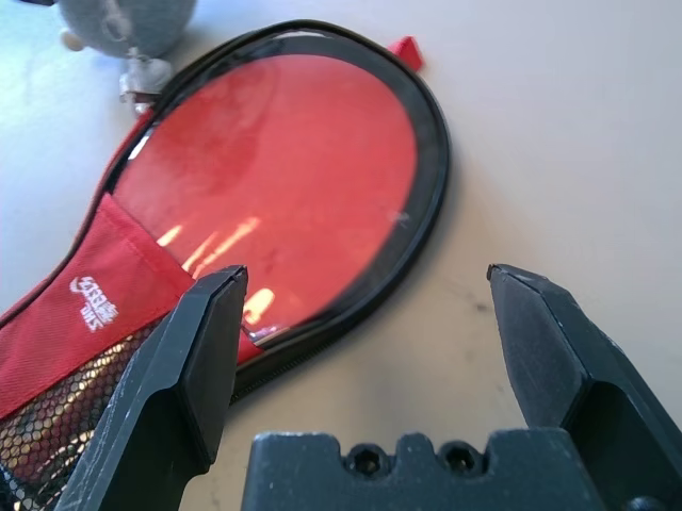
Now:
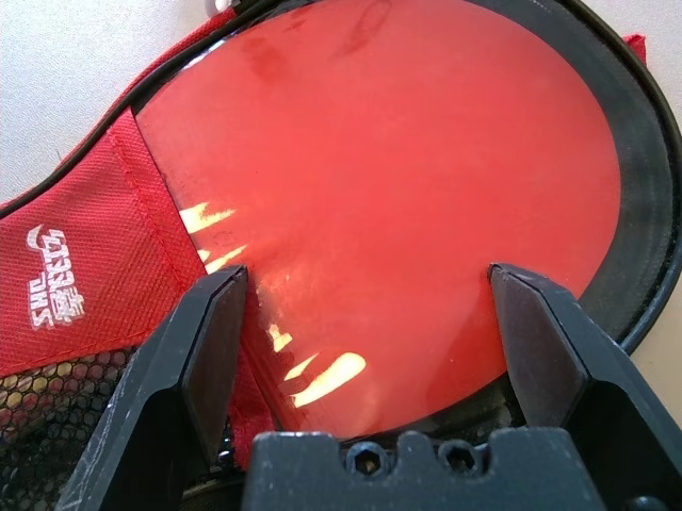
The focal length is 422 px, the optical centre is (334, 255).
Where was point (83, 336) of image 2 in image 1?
[122, 325]
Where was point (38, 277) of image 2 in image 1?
[85, 305]
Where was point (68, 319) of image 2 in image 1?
[110, 319]
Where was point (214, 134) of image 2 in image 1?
[167, 191]
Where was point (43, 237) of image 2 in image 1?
[79, 284]
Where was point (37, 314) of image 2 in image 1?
[91, 324]
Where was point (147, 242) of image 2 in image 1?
[144, 264]
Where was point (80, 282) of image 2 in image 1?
[110, 298]
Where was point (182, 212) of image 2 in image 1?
[158, 240]
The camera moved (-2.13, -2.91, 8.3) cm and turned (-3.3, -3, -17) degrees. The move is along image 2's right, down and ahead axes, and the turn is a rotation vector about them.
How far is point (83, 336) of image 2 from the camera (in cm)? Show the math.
Match in image 1: (122, 325)
Lens distortion: small
Corrected for the turn = (122, 325) rotated by (3.3, 3, 17) degrees = (142, 239)
Disparity in y = 239 − 336 = -97 px
Pixels from centre = 239 − 255 = -16 px
Depth = (focal length × move down − pixels from centre × move ahead) ÷ disparity = (422 × (-2.91) − (-16) × 8.3) ÷ (-97) = (-1228.02 − (-132.8)) ÷ (-97) = -1095.22 ÷ (-97) = 11.3 cm
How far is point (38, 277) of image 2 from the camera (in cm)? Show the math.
Match in image 1: (85, 305)
Lens distortion: small
Corrected for the turn = (85, 305) rotated by (3.3, 3, 17) degrees = (114, 210)
Disparity in x = 114 − 38 = 76 px
Pixels from centre = 114 − 334 = -220 px
Depth = (focal length × move right − pixels from centre × move ahead) ÷ disparity = (422 × (-2.13) − (-220) × 8.3) ÷ 76 = (-898.86 − (-1826)) ÷ 76 = 927.14 ÷ 76 = 12.2 cm
